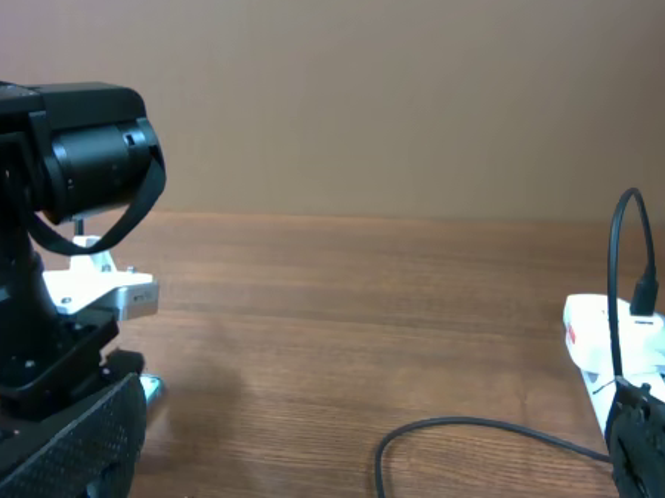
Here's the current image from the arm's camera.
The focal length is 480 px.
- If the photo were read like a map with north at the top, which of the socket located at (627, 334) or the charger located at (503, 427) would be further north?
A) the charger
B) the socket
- B) the socket
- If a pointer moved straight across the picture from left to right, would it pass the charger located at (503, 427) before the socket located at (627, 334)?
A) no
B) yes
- B) yes
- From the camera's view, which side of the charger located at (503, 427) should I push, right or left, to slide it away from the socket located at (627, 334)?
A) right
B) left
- A) right
